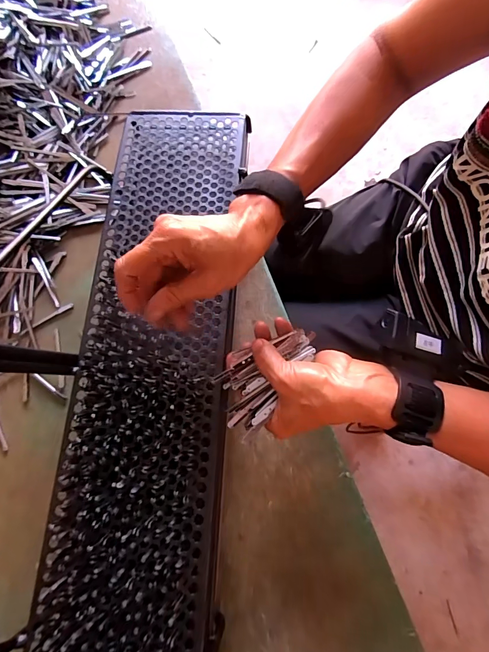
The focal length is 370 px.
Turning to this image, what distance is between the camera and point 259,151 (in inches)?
42.50

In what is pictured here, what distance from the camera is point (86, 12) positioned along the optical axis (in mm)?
504

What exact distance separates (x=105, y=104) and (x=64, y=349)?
1.113 feet

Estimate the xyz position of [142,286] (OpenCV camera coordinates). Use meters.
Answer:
(-0.076, -0.034, 0.282)

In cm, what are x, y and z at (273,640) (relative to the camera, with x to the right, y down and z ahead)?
(3.0, 28.4, 39.5)

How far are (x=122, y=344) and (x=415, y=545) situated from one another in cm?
90.3

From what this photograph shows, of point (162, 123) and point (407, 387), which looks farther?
point (162, 123)

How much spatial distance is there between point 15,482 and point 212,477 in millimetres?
238

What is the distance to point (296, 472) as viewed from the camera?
0.407 metres

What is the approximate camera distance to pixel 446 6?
0.214 m

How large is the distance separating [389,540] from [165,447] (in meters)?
0.812

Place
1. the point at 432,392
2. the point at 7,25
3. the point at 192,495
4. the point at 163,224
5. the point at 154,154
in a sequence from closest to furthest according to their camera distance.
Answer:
the point at 163,224 < the point at 432,392 < the point at 192,495 < the point at 154,154 < the point at 7,25

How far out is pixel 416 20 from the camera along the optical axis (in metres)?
0.233

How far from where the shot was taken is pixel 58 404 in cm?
44.5

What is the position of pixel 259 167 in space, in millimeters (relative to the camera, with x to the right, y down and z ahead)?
(49, -492, 1060)

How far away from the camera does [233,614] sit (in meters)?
0.400

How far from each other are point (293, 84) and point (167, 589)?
130.7 cm

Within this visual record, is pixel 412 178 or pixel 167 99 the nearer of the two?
pixel 412 178

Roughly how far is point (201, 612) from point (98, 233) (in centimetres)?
39.9

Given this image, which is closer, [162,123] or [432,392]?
[432,392]

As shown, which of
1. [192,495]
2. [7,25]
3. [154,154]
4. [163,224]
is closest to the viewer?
[163,224]

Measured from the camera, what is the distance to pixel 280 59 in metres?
1.130

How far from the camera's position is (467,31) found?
0.219 meters
